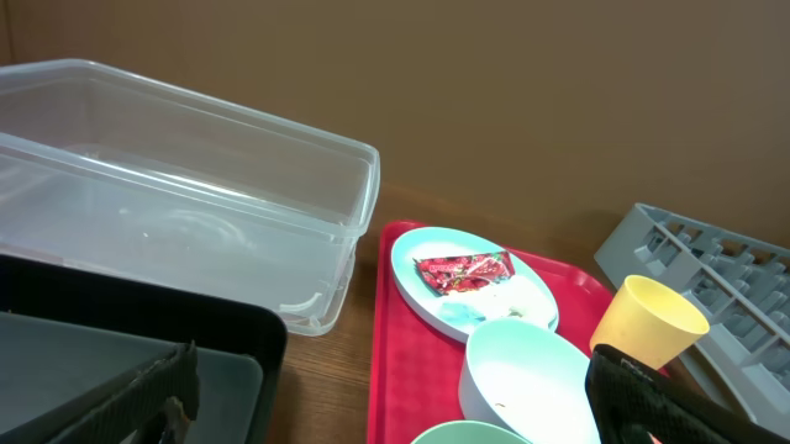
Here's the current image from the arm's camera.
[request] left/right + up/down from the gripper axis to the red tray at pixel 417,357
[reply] Right by 0.019 metres and down by 0.173 metres.
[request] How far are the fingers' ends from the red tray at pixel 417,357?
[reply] 0.250 metres.
